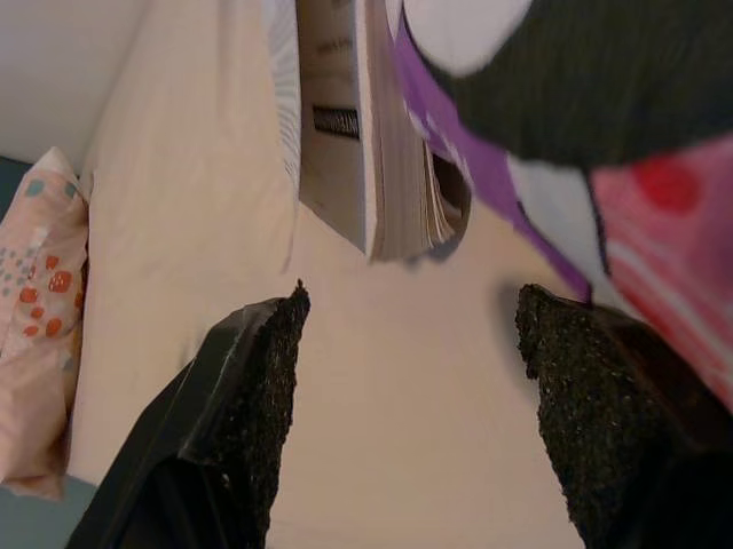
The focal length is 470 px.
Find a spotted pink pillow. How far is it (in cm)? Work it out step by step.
Location: (41, 332)
Edge pixels: (44, 154), (44, 495)
Apparent span = 495 - 154 = 341 px
Actual span ≈ 65.7 cm
Distance from the camera = focal length · actual span / apparent span = 470 · 65.7 / 341 = 90.6 cm
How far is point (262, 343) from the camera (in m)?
0.078
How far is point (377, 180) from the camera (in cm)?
13.4
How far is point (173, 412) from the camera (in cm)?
6.5
